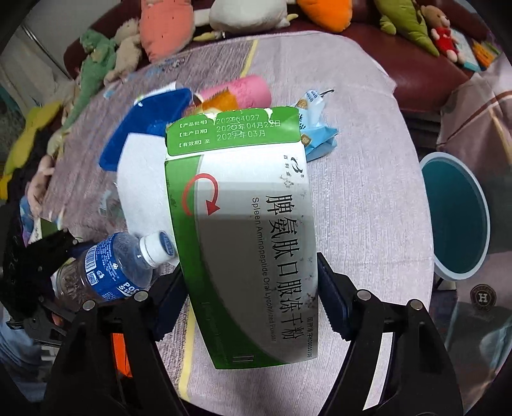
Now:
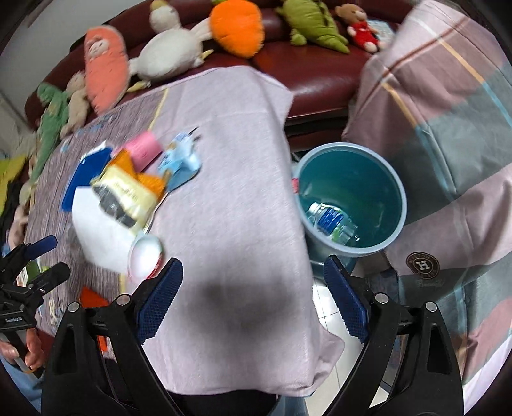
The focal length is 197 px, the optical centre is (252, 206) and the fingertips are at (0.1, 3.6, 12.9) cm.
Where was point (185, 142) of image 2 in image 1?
[315, 104]
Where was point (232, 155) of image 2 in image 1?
[373, 139]
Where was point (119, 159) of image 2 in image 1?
[220, 101]
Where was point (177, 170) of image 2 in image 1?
[324, 140]
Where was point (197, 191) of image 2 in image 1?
[331, 176]
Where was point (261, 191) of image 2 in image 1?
[408, 196]
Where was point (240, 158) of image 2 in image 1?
[383, 146]
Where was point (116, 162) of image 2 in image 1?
[214, 104]
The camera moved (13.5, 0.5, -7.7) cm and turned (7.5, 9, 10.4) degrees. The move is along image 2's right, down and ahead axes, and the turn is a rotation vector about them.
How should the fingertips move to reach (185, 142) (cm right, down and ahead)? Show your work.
In image 1: (315, 104)
Lens distortion: too large to triangulate
Estimated depth ≈ 30.3 cm
Right of the camera ≈ -11.3 cm
Down from the camera ≈ -10.6 cm
From the fingertips = (right, down, depth) - fingertips = (-11.3, -10.6, 30.3) - (0.1, 3.6, 12.9) = (-11.4, -14.2, 17.4) cm
Between the fingers? no
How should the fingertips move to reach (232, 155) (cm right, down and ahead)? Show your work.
In image 1: (373, 139)
Lens distortion: too large to triangulate
Estimated depth ≈ 31.4 cm
Right of the camera ≈ -3.3 cm
Down from the camera ≈ -8.3 cm
From the fingertips = (right, down, depth) - fingertips = (-3.3, -8.3, 31.4) - (0.1, 3.6, 12.9) = (-3.4, -11.9, 18.5) cm
Between the fingers? no
